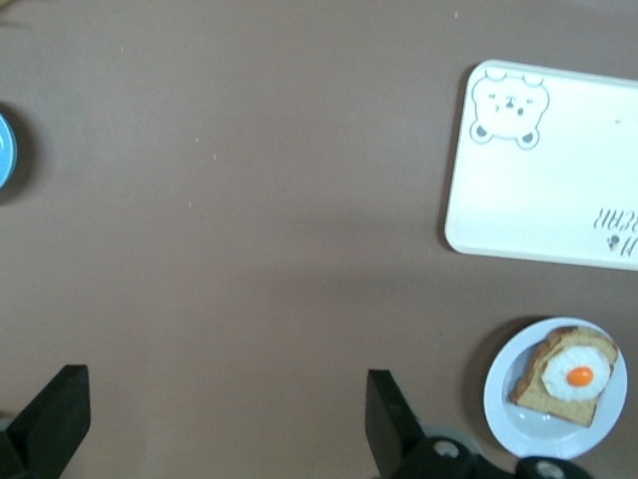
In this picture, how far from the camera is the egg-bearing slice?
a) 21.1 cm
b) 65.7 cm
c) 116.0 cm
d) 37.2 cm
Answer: b) 65.7 cm
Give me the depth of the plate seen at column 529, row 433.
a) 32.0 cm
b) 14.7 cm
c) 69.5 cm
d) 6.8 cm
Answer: c) 69.5 cm
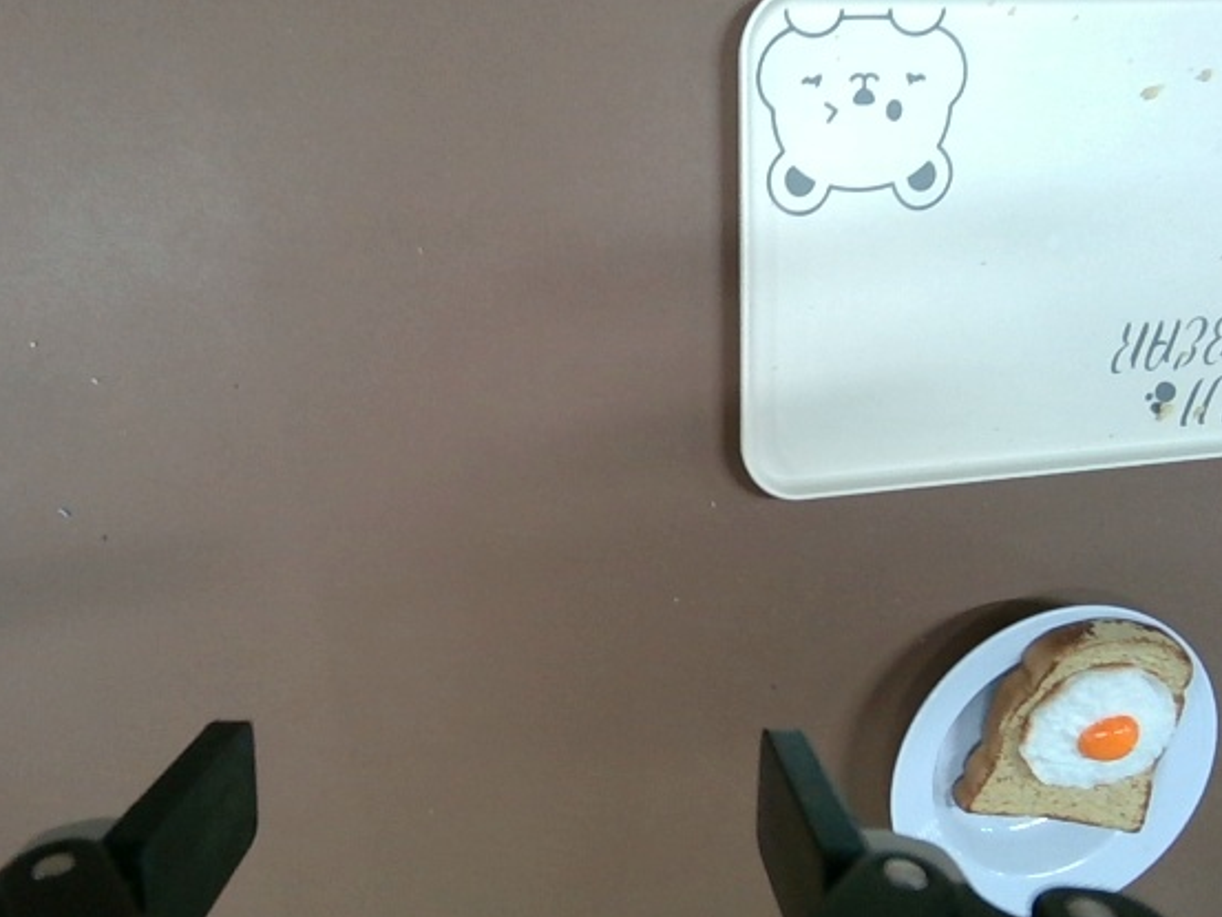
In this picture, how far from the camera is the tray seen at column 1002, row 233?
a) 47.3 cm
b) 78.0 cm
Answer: a) 47.3 cm
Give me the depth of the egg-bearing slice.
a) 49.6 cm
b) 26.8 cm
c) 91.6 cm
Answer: a) 49.6 cm
